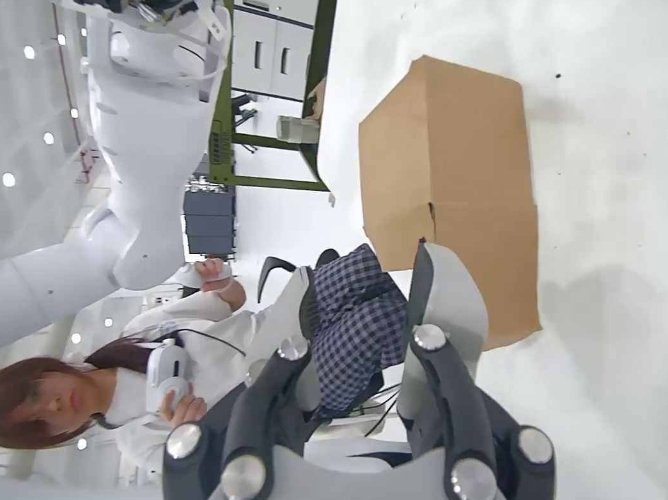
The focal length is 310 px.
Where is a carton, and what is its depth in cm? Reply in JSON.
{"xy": [452, 162], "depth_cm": 16.5}
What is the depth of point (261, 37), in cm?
140.6
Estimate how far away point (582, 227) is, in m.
0.165
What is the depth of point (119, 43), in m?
0.226
